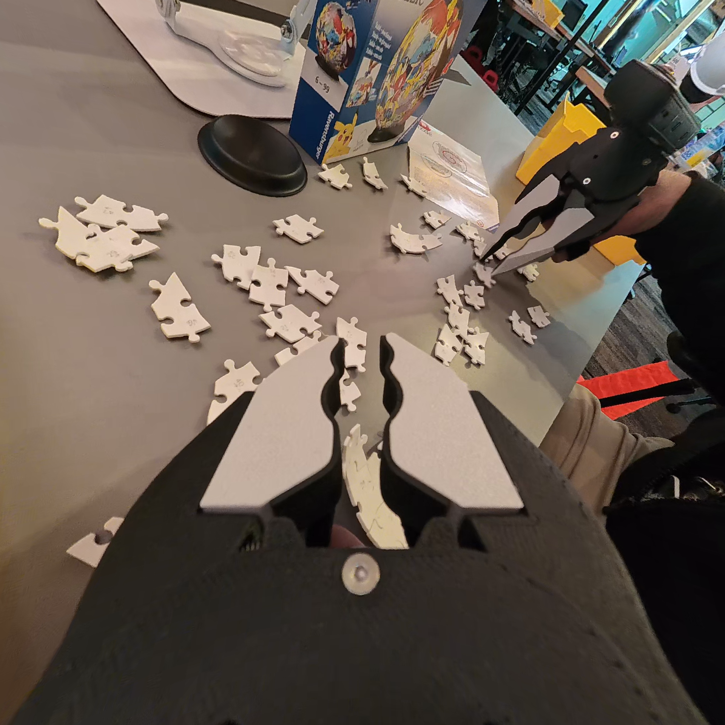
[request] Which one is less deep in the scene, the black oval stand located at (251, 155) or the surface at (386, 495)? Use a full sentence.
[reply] When the black oval stand located at (251, 155) and the surface at (386, 495) are compared by distance to the camera, the closer is the surface at (386, 495).
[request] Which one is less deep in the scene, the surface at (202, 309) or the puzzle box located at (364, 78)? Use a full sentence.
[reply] When the surface at (202, 309) and the puzzle box located at (364, 78) are compared by distance to the camera, the closer is the surface at (202, 309).
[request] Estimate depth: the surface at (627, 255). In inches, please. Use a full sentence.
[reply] The camera is separated from the surface at (627, 255) by 21.9 in.
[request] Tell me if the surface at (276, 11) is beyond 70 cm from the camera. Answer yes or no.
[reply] No.
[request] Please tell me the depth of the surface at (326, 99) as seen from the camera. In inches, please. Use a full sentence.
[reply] The surface at (326, 99) sits 10.5 in from the camera.
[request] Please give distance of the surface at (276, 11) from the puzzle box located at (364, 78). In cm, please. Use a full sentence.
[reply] The surface at (276, 11) and the puzzle box located at (364, 78) are 31.6 cm apart.
